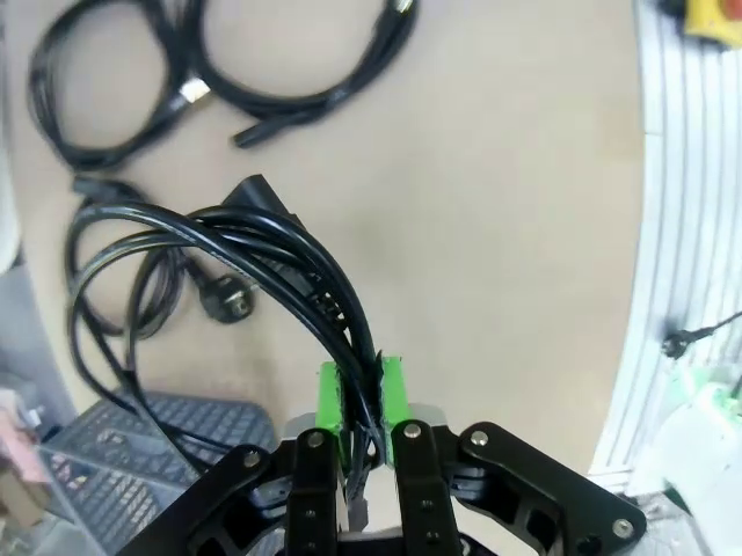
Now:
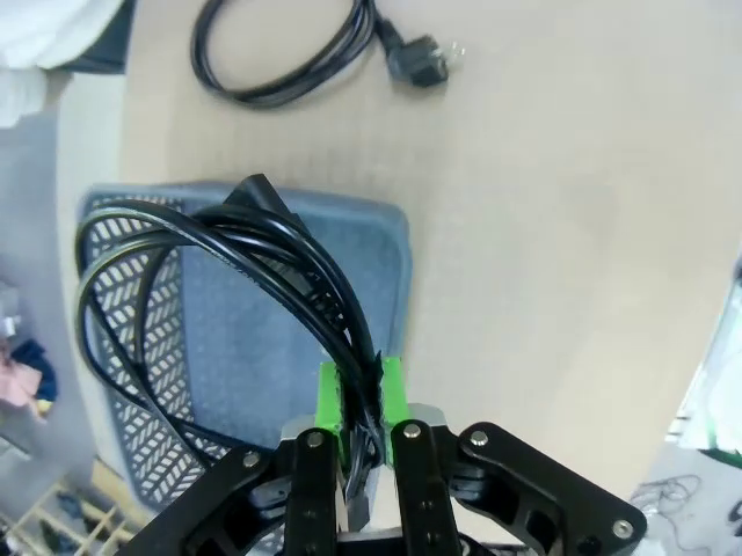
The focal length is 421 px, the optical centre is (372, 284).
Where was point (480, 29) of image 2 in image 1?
hidden
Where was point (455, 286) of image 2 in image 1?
hidden
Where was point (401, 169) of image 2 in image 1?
[248, 379]
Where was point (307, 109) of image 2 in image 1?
[165, 337]
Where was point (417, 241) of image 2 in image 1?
[279, 428]
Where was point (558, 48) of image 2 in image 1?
[354, 247]
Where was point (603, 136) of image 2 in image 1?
[420, 323]
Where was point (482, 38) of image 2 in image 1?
hidden
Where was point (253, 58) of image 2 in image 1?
[114, 296]
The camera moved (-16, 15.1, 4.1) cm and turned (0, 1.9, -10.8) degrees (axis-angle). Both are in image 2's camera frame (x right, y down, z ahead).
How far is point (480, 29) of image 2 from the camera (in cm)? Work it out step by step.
Match in image 1: hidden, so can't triangulate
Depth ≈ 27.1 cm
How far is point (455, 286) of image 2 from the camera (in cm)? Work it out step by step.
Match in image 1: hidden, so can't triangulate
Depth ≈ 33.8 cm
